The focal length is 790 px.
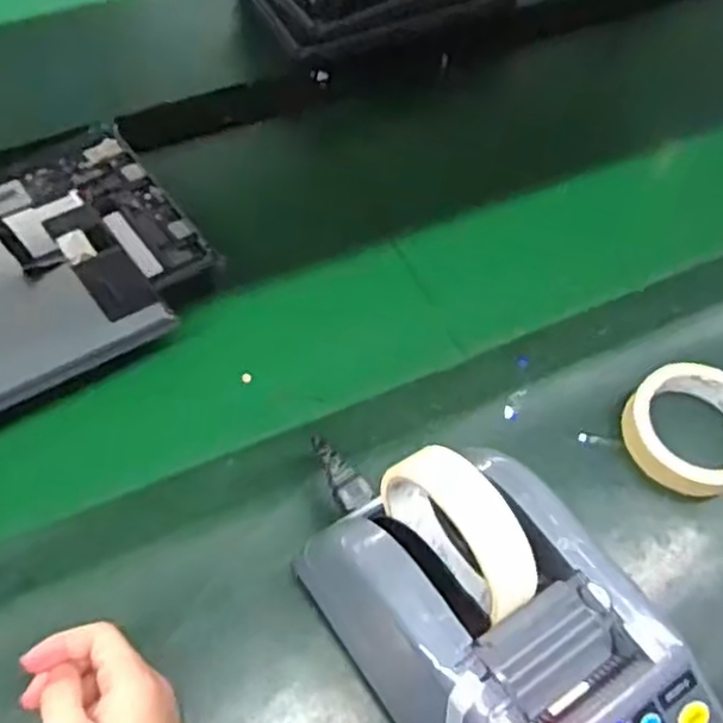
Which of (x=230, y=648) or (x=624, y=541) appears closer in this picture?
(x=230, y=648)

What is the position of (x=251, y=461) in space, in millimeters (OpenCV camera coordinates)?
(-76, 70, 539)

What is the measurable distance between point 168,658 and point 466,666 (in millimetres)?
215

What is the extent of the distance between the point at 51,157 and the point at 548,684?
54.1 cm

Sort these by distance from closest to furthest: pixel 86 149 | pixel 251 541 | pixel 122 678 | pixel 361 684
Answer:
pixel 122 678 → pixel 361 684 → pixel 251 541 → pixel 86 149

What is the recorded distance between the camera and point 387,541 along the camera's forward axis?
0.388 meters

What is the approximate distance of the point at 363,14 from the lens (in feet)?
2.441

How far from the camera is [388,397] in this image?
1.899 feet

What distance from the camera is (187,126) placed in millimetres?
712

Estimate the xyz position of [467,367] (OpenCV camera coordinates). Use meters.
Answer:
(0.079, 0.006, 0.592)

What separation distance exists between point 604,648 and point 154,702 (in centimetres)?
23.1

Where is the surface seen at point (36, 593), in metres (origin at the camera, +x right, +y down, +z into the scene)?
(-0.205, 0.146, 0.477)

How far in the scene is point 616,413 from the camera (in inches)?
22.94

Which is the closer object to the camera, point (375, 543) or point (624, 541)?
point (375, 543)

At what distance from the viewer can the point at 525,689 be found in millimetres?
353

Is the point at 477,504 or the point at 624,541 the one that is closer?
the point at 477,504

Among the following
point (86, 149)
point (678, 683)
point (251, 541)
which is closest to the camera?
point (678, 683)

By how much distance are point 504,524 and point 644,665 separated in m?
0.093

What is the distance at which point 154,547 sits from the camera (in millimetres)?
508

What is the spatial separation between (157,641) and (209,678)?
41 millimetres

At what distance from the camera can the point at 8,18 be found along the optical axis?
0.814m

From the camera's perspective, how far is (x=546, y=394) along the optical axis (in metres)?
0.589

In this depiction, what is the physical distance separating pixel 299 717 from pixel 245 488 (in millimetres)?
153
